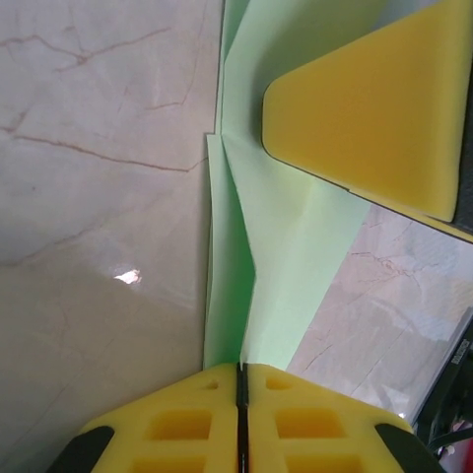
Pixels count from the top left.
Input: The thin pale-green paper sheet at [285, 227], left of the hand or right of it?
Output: right
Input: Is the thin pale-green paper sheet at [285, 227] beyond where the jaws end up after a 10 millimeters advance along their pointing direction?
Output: yes
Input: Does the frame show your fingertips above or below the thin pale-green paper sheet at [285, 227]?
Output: below
